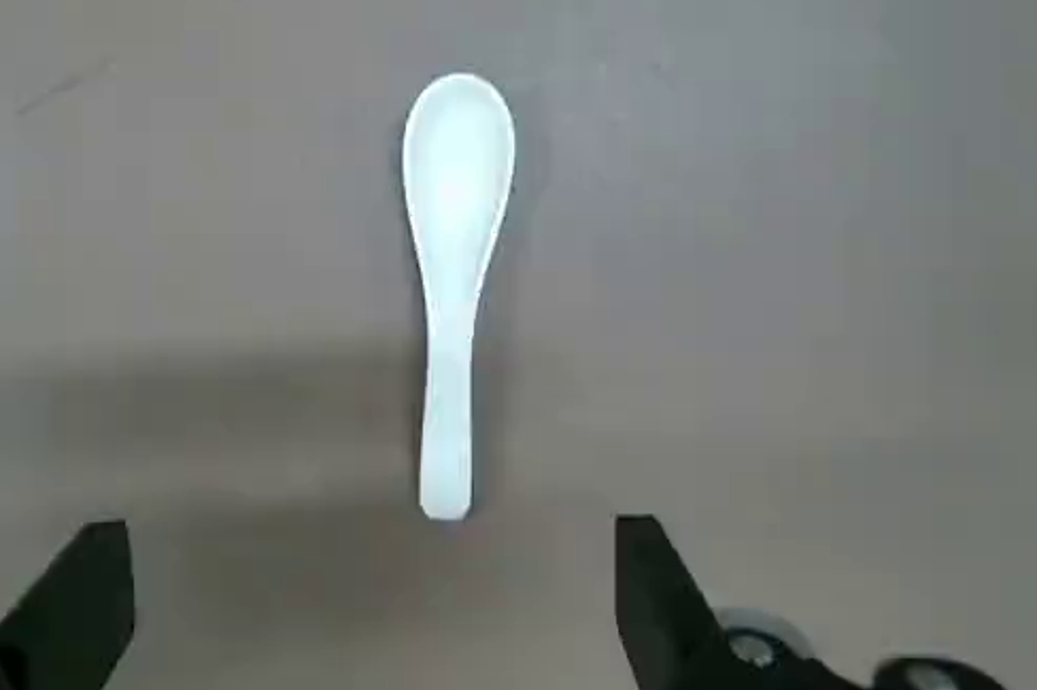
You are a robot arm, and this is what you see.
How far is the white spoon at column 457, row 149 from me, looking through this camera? Approximately 26.1cm.
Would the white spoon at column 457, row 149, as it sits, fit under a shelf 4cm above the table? Yes.
